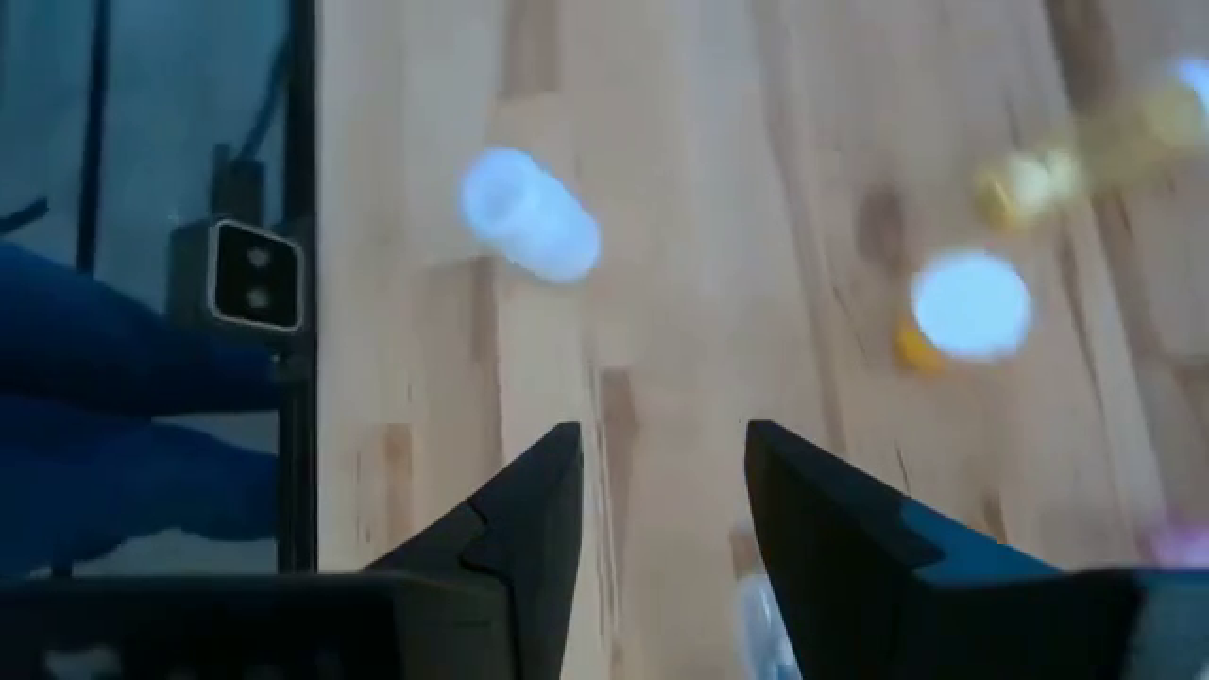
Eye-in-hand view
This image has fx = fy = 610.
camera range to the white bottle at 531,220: 8in
